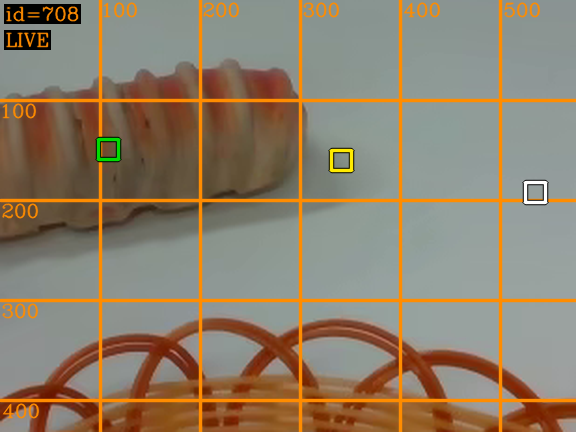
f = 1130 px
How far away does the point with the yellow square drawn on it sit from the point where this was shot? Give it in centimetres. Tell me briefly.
43.7cm.

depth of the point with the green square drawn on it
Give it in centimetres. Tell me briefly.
About 38.8cm from the camera.

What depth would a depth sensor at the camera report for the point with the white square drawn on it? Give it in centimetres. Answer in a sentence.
That's 41.5cm.

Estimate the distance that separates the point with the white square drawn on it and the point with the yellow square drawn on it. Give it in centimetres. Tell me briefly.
Just about 7.3cm.

